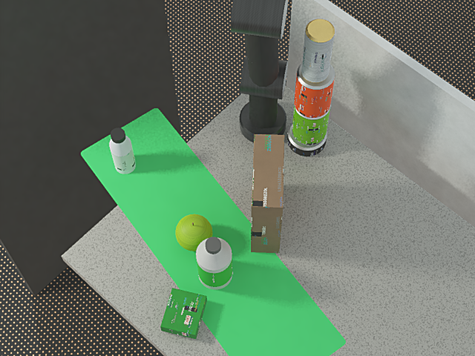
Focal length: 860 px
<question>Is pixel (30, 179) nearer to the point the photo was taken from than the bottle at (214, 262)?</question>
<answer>No.</answer>
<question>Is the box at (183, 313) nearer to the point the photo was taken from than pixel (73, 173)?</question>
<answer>Yes.</answer>
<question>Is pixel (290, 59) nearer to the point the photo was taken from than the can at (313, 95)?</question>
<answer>No.</answer>
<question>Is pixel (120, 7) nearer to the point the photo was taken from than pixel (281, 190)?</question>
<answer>No.</answer>
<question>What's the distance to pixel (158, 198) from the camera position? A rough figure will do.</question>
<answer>About 1.8 m.</answer>
